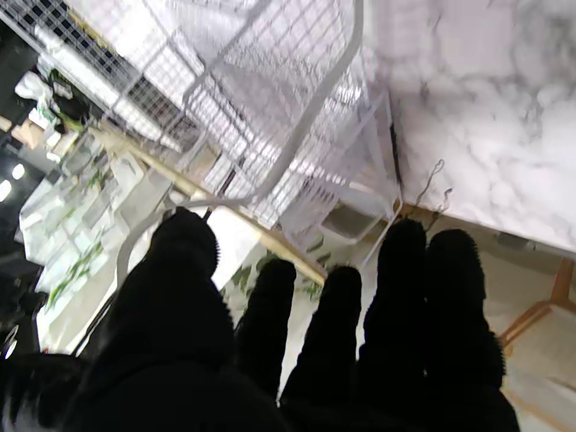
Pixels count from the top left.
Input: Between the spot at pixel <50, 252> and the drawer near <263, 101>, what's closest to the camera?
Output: drawer near <263, 101>
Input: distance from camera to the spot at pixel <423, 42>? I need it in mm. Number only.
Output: 249
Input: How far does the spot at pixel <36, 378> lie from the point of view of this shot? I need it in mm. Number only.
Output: 186
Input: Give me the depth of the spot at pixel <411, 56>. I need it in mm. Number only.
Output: 268
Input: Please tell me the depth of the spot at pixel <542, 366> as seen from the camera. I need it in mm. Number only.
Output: 474
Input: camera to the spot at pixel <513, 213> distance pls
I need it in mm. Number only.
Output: 358
